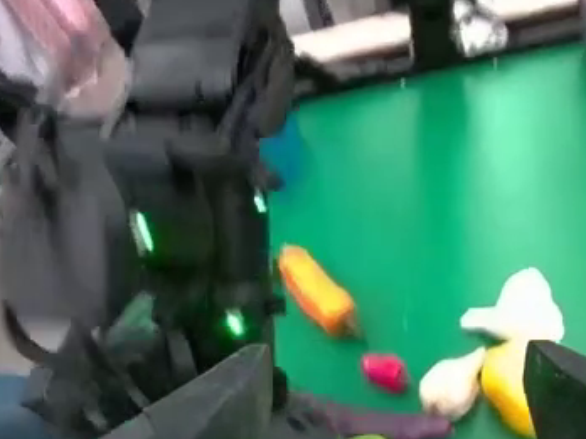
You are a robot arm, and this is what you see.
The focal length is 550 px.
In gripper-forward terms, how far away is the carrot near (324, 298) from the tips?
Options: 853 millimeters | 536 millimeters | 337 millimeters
337 millimeters

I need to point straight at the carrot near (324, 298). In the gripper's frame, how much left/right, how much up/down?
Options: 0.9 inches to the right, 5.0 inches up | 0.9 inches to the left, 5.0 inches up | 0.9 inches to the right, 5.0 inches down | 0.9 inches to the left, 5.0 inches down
0.9 inches to the left, 5.0 inches down

